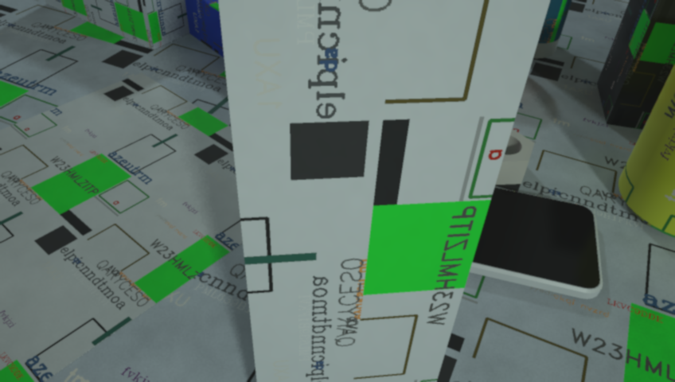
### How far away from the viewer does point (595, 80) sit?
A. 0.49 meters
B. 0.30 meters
A.

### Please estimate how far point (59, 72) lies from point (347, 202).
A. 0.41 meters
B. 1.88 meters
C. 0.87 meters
A.

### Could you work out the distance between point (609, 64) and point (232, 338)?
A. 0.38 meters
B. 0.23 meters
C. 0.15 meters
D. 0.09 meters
A.

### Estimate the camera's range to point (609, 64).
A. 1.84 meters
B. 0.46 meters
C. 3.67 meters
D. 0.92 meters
B.

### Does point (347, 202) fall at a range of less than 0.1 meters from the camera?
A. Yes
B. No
B.

